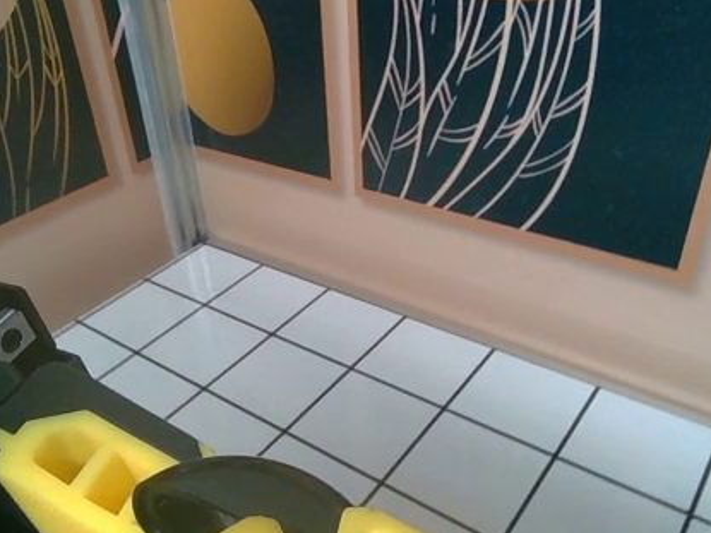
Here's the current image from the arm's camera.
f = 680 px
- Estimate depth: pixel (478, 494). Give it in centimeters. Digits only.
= 51.6
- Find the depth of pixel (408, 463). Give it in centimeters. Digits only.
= 54.3
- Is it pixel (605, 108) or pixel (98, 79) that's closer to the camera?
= pixel (605, 108)
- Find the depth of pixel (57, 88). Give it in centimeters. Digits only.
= 71.6
